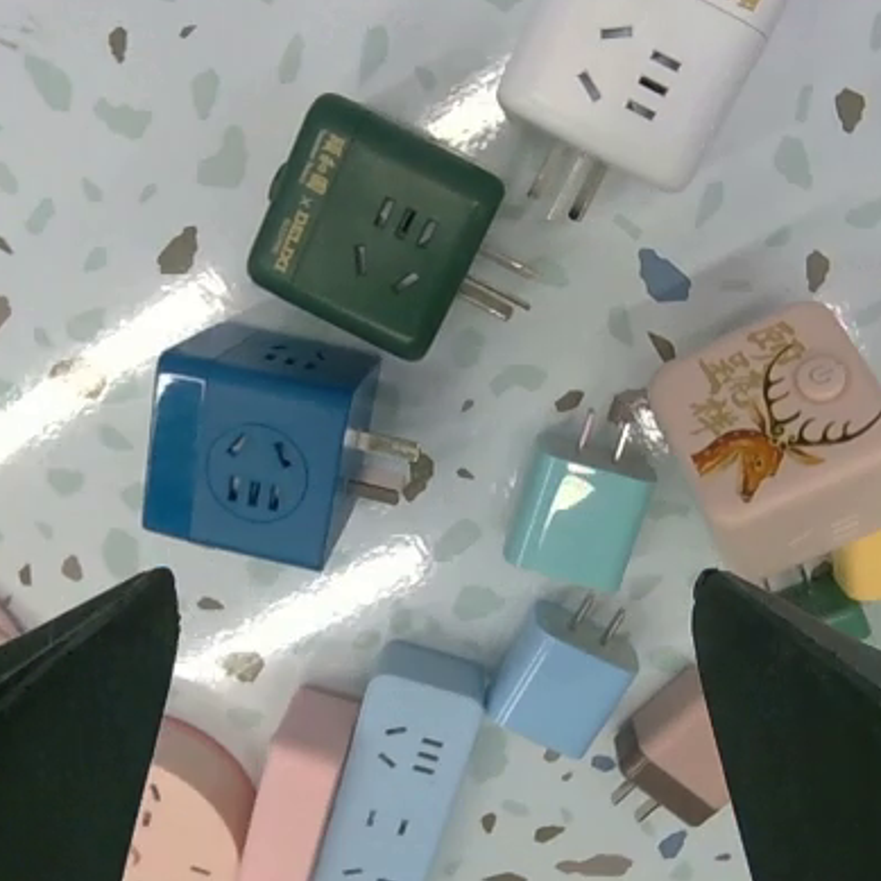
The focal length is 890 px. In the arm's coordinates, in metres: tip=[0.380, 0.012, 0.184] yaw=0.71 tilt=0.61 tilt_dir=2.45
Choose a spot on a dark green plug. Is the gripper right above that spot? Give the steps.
Dark green plug: at (374, 225)
Where the gripper would land: (496, 404)
Error right in the picture ~ -0.031 m
Error up in the picture ~ 0.061 m
Picture right, in the arm's axes = (cos(yaw), sin(yaw)) = (cos(0.71), sin(0.71)) = (0.758, 0.652)
Picture up, in the arm's axes = (-sin(yaw), cos(yaw)) = (-0.652, 0.758)
Move = error right * picture right + error up * picture up = -0.031 * (0.758, 0.652) + 0.061 * (-0.652, 0.758) = (-0.063, 0.026) m
Target = tip + move = (0.380, 0.012) + (-0.063, 0.026) = (0.317, 0.038) m
Distance to move = sqrt((-0.063)**2 + 0.026**2) = 0.068 m
Lined up (within 0.02 m)? 0.068 >= 0.02, so no
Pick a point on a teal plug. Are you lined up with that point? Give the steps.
Teal plug: at (583, 506)
Where the gripper would land: (496, 404)
Error right in the picture ~ 0.030 m
Error up in the picture ~ -0.028 m
Picture right, in the arm's axes = (cos(yaw), sin(yaw)) = (cos(0.71), sin(0.71)) = (0.758, 0.652)
Picture up, in the arm's axes = (-sin(yaw), cos(yaw)) = (-0.652, 0.758)
Move = error right * picture right + error up * picture up = 0.030 * (0.758, 0.652) + (-0.028) * (-0.652, 0.758) = (0.041, -0.002) m
Target = tip + move = (0.380, 0.012) + (0.041, -0.002) = (0.421, 0.010) m
Distance to move = sqrt(0.041**2 + (-0.002)**2) = 0.041 m
Lined up (within 0.02 m)? 0.041 >= 0.02, so no
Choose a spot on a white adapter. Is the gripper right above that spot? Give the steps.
White adapter: at (653, 21)
Where the gripper would land: (496, 404)
Error right in the picture ~ 0.040 m
Error up in the picture ~ 0.109 m
Picture right, in the arm's axes = (cos(yaw), sin(yaw)) = (cos(0.71), sin(0.71)) = (0.758, 0.652)
Picture up, in the arm's axes = (-sin(yaw), cos(yaw)) = (-0.652, 0.758)
Move = error right * picture right + error up * picture up = 0.040 * (0.758, 0.652) + 0.109 * (-0.652, 0.758) = (-0.041, 0.109) m
Target = tip + move = (0.380, 0.012) + (-0.041, 0.109) = (0.339, 0.121) m
Distance to move = sqrt((-0.041)**2 + 0.109**2) = 0.116 m
Lined up (within 0.02 m)? 0.116 >= 0.02, so no
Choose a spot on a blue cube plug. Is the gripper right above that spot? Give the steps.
Blue cube plug: at (259, 411)
Where the gripper would land: (496, 404)
Error right in the picture ~ -0.065 m
Error up in the picture ~ 0.009 m
Picture right, in the arm's axes = (cos(yaw), sin(yaw)) = (cos(0.71), sin(0.71)) = (0.758, 0.652)
Picture up, in the arm's axes = (-sin(yaw), cos(yaw)) = (-0.652, 0.758)
Move = error right * picture right + error up * picture up = -0.065 * (0.758, 0.652) + 0.009 * (-0.652, 0.758) = (-0.055, -0.036) m
Target = tip + move = (0.380, 0.012) + (-0.055, -0.036) = (0.325, -0.024) m
Distance to move = sqrt((-0.055)**2 + (-0.036)**2) = 0.066 m
Lined up (within 0.02 m)? 0.066 >= 0.02, so no
